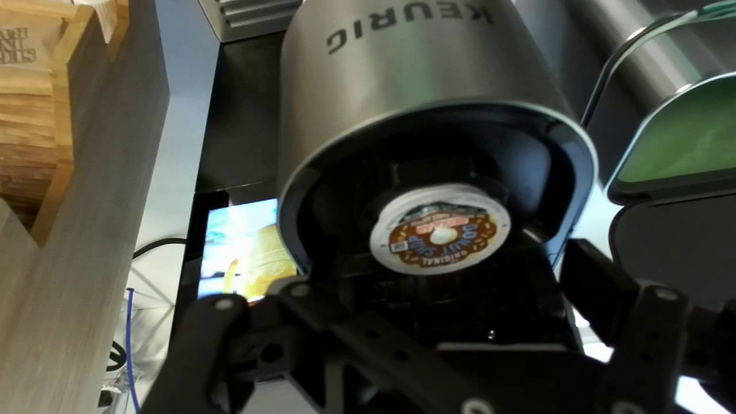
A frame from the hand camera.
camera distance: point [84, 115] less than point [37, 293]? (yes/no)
no
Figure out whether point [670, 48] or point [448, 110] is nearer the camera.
point [448, 110]
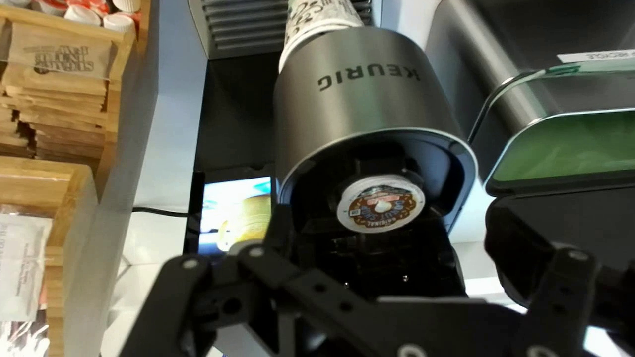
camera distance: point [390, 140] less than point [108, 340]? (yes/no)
yes
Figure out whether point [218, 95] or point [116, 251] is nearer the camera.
point [116, 251]
